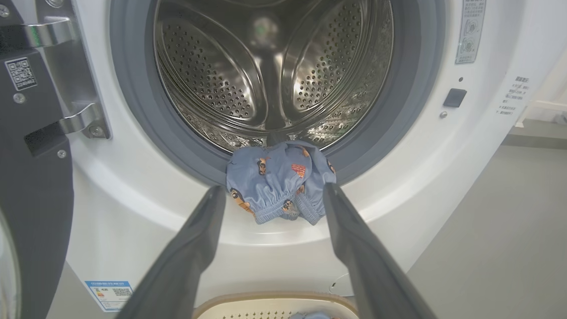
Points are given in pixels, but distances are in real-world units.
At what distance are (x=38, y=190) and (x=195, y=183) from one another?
0.14 meters

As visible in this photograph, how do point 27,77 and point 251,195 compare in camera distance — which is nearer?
point 27,77

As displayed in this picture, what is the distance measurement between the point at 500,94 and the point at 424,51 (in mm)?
109

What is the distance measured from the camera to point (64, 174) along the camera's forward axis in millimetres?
211

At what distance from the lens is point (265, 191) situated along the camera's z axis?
0.948ft

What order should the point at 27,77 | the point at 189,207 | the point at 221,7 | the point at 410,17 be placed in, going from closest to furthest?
the point at 27,77
the point at 410,17
the point at 189,207
the point at 221,7

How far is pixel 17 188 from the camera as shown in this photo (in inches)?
6.60

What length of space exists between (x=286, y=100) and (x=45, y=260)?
0.50 m

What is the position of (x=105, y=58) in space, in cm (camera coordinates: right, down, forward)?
(-15.0, -8.5, 19.9)

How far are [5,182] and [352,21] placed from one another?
21.77 inches

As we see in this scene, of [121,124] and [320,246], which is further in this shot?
[320,246]

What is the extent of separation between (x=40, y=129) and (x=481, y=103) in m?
0.43

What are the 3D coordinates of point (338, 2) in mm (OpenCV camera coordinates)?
(107, -307, 470)

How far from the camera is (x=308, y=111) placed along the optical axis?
0.61 meters

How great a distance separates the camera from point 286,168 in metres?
0.31

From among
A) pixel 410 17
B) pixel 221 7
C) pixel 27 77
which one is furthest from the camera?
pixel 221 7

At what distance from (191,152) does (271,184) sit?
0.10 metres

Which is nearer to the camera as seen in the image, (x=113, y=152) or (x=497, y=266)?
(x=113, y=152)

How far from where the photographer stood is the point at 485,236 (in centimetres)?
72.9

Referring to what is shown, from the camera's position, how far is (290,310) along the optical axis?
0.42 meters

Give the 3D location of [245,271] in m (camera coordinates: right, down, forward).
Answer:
(-0.062, 0.183, 0.412)

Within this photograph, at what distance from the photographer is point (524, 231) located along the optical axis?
2.479 feet

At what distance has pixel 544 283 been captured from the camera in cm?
61.2
